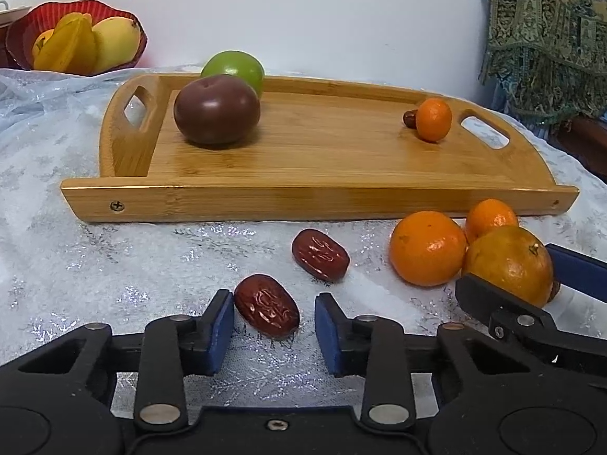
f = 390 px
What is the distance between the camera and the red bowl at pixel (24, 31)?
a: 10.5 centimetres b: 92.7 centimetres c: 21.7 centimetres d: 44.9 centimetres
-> d
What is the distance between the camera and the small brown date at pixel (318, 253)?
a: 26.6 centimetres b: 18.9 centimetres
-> b
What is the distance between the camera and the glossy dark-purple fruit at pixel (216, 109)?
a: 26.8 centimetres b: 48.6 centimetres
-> a
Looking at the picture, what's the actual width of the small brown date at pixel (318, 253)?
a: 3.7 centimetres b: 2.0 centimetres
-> b
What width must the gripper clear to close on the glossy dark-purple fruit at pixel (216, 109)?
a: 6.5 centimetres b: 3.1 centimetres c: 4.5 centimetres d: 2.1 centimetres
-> a
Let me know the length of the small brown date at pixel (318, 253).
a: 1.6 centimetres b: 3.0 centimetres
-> b
